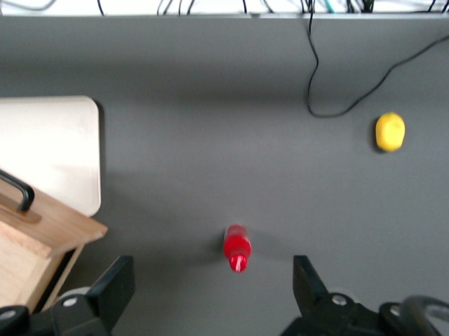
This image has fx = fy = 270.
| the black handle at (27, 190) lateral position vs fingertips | left 25.0 centimetres |
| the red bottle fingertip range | 33.0 centimetres |
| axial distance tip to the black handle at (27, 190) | 19.0 centimetres |
